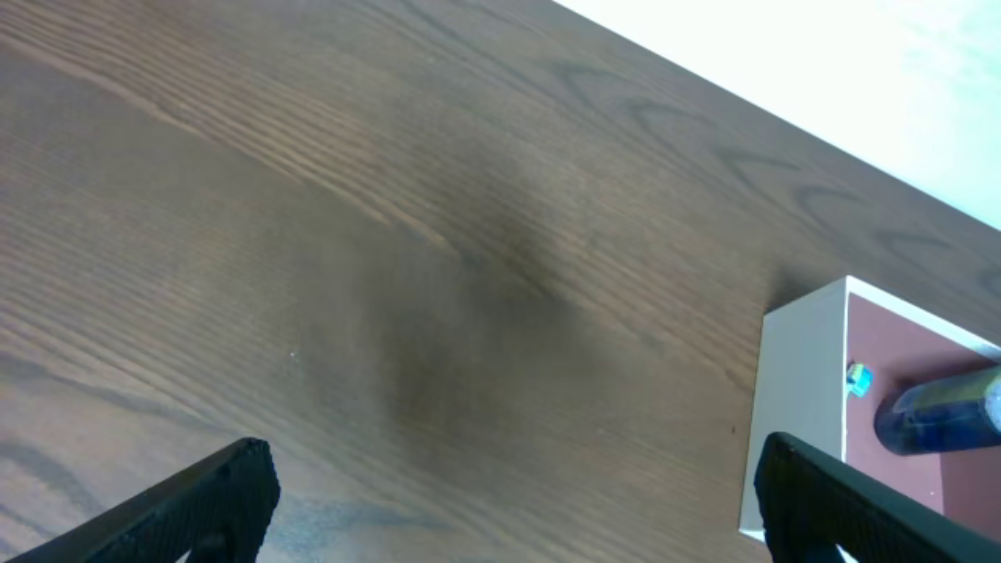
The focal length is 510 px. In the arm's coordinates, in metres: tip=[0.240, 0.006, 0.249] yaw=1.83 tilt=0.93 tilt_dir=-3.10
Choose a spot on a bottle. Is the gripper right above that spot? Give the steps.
Bottle: pixel (943, 416)
Going straight down, the gripper lands at: (388, 504)
Gap right in the image ≈ 0.386 m
Gap up in the image ≈ 0.062 m
Image right, in the arm's axes = (cos(yaw), sin(yaw)) = (cos(1.83), sin(1.83)) = (-0.256, 0.967)
Image up, in the arm's axes = (-sin(yaw), cos(yaw)) = (-0.967, -0.256)
Move = gap right × image right + gap up × image up = 0.386 × (-0.256, 0.967) + 0.062 × (-0.967, -0.256) = (-0.159, 0.357) m
Goal = tip + move = (0.240, 0.006) + (-0.159, 0.357) = (0.081, 0.363) m
Length of the move = √((-0.159)² + 0.357²) = 0.391 m
Lined up (within 0.02 m)? 0.391 ≥ 0.02, so no
